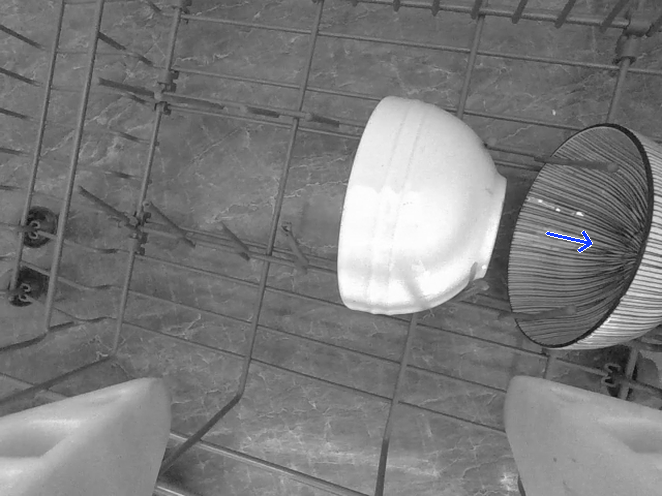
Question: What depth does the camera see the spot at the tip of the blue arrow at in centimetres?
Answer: 23.1

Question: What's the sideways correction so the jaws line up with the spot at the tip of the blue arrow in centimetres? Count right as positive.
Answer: +14.6

